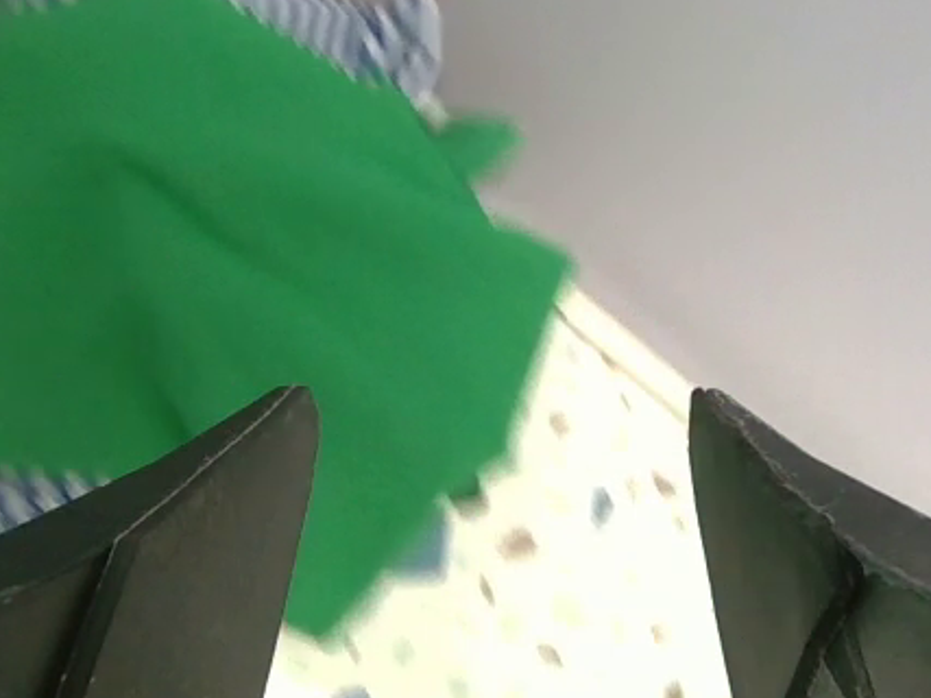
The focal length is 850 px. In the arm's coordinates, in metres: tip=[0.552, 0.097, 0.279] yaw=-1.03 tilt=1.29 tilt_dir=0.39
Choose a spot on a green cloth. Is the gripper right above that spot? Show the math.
Green cloth: at (175, 221)
Spot straight below the gripper: (236, 544)
Gap right in the image ≈ -0.053 m
Gap up in the image ≈ 0.068 m
Image right, in the arm's axes = (cos(yaw), sin(yaw)) = (cos(-1.03), sin(-1.03)) = (0.515, -0.857)
Image up, in the arm's axes = (-sin(yaw), cos(yaw)) = (0.857, 0.515)
Move = gap right × image right + gap up × image up = -0.053 × (0.515, -0.857) + 0.068 × (0.857, 0.515) = (0.031, 0.080) m
Goal = tip + move = (0.552, 0.097) + (0.031, 0.080) = (0.583, 0.177) m
Distance to move = √(0.031² + 0.080²) = 0.086 m
Lined up (within 0.02 m)? 0.086 ≥ 0.02, so no
